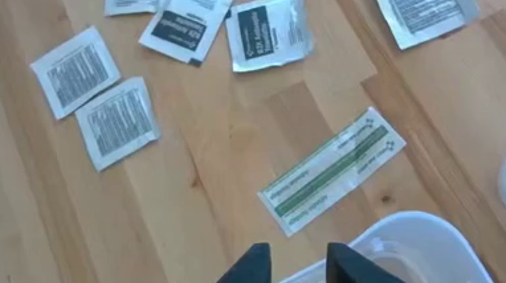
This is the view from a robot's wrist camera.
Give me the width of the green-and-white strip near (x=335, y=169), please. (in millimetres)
31
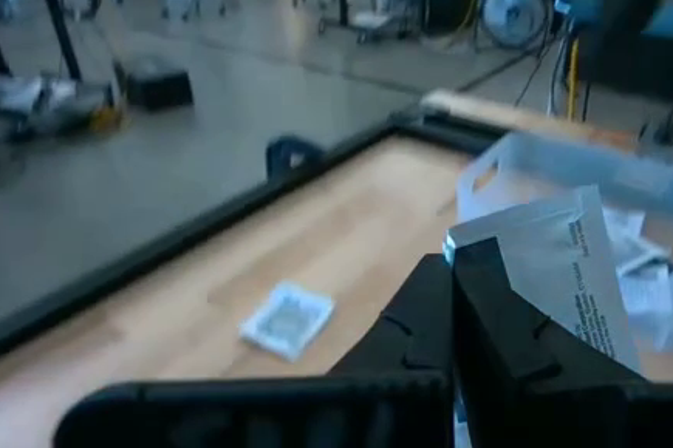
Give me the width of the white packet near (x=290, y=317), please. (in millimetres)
55
